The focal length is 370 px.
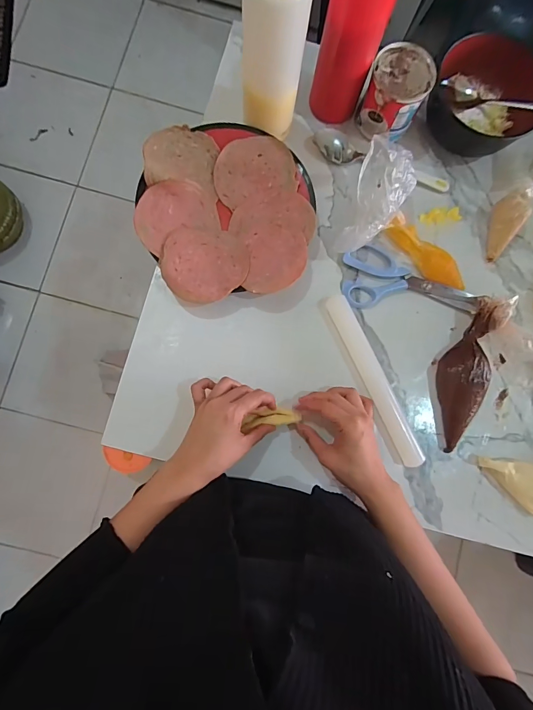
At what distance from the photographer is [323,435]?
0.46m

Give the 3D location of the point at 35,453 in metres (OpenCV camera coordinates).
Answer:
(-0.780, 0.334, 1.256)

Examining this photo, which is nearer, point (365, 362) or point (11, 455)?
point (365, 362)

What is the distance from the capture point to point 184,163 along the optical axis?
469 millimetres

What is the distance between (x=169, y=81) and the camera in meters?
1.35

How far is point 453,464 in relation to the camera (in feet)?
1.52

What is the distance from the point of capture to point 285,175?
47.1 cm

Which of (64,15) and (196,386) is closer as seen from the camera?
(196,386)

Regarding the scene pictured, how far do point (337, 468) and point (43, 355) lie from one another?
1.25m

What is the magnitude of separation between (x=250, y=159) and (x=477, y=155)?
30.8cm

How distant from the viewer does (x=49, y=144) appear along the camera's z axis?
4.433 ft

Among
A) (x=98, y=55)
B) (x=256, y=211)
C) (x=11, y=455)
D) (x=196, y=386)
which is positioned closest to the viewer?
(x=196, y=386)

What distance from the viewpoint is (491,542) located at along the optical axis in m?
0.45

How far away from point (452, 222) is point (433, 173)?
0.235 feet

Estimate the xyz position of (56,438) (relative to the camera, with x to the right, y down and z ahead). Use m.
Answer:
(-0.721, 0.286, 1.276)

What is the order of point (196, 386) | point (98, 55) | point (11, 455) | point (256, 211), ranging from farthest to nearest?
point (98, 55)
point (11, 455)
point (256, 211)
point (196, 386)

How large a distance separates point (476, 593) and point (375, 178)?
1.78 metres

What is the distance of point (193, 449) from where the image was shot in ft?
1.28

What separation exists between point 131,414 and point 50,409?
101.2cm

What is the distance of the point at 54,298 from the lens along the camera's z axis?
1.31 metres

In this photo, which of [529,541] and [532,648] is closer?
[529,541]

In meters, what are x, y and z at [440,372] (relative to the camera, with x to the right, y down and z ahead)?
(0.216, 0.021, 0.463)

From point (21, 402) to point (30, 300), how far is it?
35.2 cm
